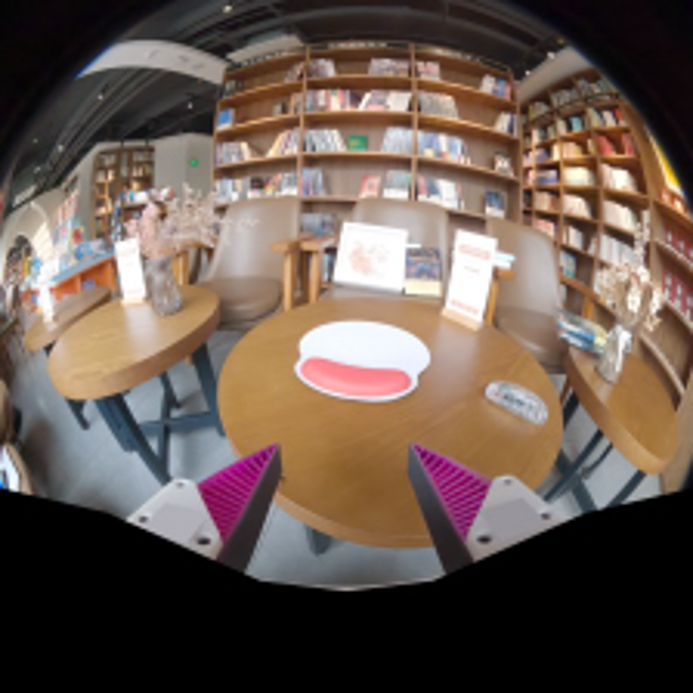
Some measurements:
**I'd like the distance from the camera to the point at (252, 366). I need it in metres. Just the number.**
0.430

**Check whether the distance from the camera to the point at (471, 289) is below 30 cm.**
No

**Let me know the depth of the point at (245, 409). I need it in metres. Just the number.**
0.344

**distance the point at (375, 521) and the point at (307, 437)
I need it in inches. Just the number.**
5.2

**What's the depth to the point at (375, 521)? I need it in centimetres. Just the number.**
22.0

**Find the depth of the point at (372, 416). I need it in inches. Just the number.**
13.8

